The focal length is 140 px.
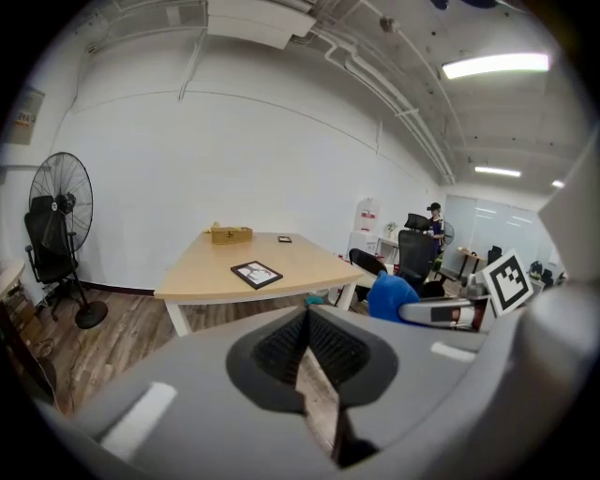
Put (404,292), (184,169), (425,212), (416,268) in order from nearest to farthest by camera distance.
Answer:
(404,292), (184,169), (416,268), (425,212)

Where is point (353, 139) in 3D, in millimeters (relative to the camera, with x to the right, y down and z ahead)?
(757, -1425, 1703)

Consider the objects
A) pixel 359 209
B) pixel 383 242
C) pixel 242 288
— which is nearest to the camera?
pixel 242 288

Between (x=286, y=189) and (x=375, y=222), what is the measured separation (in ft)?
4.313

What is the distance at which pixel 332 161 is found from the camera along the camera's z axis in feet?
5.381

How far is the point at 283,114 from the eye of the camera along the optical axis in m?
1.232

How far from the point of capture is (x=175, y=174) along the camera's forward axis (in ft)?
3.171

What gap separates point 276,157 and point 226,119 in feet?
2.045

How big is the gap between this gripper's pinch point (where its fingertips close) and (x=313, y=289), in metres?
0.567

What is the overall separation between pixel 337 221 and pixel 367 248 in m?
0.568

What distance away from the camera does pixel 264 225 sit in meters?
1.472

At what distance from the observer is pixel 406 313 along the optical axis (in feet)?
0.530

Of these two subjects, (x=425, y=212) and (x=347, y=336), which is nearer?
(x=347, y=336)

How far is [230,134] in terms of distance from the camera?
1.079 meters

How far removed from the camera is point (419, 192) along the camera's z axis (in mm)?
2951

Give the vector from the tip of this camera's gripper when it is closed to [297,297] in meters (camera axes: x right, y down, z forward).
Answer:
(-0.045, 0.653, 1.519)

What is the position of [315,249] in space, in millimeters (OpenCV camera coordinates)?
(116, 85, 1107)

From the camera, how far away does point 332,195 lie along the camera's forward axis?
5.765 ft

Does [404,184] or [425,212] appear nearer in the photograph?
[404,184]

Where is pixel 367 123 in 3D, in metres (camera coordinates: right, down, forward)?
(1.048, -1.835, 1.748)

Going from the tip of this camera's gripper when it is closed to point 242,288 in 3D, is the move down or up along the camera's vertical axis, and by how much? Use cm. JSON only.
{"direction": "down", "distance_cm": 13.5}

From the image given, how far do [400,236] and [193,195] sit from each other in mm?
2141

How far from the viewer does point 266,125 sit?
3.923 ft

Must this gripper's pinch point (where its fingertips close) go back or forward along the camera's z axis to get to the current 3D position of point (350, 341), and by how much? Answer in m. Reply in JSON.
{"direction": "back", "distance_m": 0.050}

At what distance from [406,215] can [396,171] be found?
1.072 meters

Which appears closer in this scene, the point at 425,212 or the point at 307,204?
the point at 307,204

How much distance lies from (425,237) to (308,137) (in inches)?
70.10
